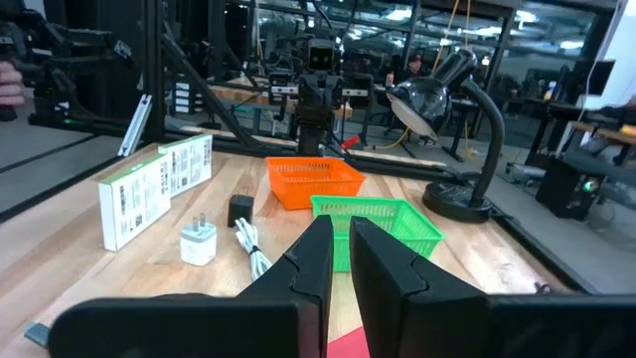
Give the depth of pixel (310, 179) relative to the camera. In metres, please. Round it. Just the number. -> 0.64
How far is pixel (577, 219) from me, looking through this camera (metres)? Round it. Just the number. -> 2.91
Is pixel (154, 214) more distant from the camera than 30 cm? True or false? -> true
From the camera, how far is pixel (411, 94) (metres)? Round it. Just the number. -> 0.59
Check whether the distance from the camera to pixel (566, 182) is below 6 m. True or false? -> true
